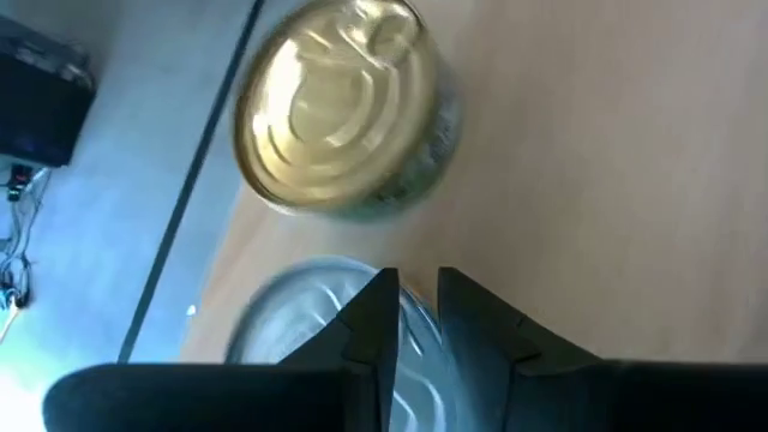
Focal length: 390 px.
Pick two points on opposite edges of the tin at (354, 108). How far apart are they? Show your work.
Physical size ≈ 8.5 cm
Opposite edges: (237, 108), (459, 108)
Apparent size = 459 − 237 = 222 px
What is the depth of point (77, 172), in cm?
204.2
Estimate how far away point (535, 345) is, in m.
0.06
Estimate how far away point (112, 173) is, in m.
1.89
